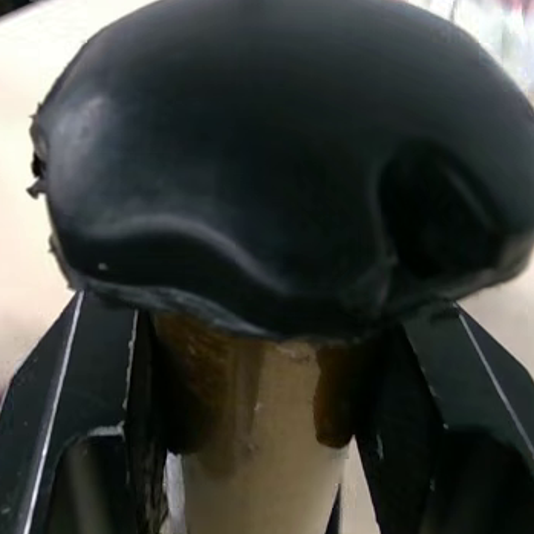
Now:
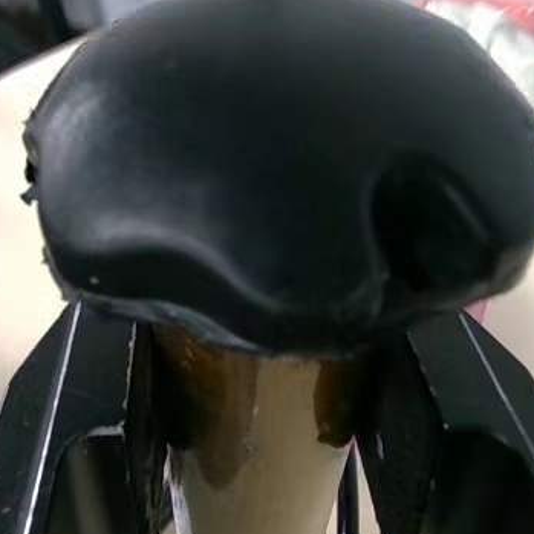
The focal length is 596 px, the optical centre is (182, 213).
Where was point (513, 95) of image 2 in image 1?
on the gripper
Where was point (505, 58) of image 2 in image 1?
[472, 19]
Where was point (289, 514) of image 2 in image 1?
on the gripper
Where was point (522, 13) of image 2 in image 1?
out of view
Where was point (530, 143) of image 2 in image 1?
on the gripper
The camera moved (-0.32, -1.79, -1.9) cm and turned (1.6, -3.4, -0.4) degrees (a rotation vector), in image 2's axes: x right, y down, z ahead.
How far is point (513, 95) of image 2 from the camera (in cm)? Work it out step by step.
In image 1: it moves with the camera, so can't triangulate
Depth by eye ≈ 5.9 cm
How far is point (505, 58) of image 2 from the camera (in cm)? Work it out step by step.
In image 1: (472, 19)
Lens distortion: too large to triangulate
Depth by eye ≈ 53.1 cm
